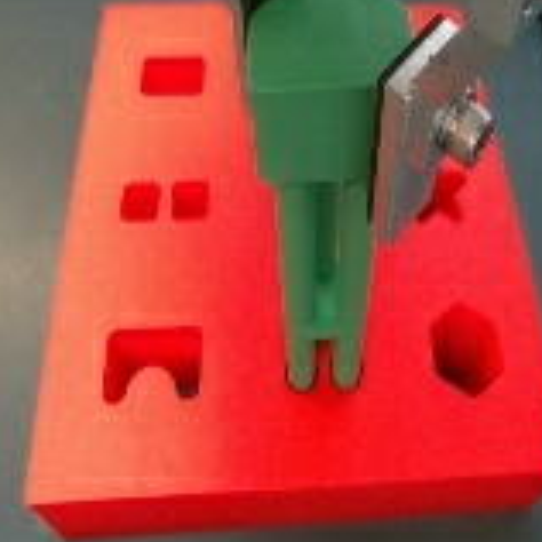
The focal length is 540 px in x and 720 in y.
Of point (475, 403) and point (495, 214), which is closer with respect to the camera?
point (475, 403)

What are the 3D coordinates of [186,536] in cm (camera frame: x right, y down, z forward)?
(-3.9, 9.4, 25.5)

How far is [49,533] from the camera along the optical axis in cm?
25.6

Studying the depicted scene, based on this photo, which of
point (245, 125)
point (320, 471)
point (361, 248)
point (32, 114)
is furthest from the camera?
point (32, 114)

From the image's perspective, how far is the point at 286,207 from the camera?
0.154 meters

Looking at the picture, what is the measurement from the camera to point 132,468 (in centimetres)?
21.8

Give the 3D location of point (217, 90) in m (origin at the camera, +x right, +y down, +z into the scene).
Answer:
(-0.030, -0.077, 0.304)

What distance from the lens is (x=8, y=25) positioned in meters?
0.394

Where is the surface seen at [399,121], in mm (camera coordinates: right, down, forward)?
(26, -22, 106)

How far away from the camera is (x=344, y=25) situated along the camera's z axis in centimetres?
12.8

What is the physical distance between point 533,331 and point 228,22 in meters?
0.219

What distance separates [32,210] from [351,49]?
0.261 m

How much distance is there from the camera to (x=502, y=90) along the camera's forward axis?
1.252ft

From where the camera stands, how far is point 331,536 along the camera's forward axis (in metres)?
0.256

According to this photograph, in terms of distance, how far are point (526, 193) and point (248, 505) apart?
240 mm

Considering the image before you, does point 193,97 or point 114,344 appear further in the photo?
point 193,97

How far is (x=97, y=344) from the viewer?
0.240m

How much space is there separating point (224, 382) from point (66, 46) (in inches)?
9.95

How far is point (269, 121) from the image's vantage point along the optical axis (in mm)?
127

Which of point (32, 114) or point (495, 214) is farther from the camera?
point (32, 114)

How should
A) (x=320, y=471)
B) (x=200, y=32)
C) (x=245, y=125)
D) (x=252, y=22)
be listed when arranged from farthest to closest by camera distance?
(x=200, y=32) > (x=245, y=125) > (x=320, y=471) > (x=252, y=22)

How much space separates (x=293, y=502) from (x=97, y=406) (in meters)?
0.088

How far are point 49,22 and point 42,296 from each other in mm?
177
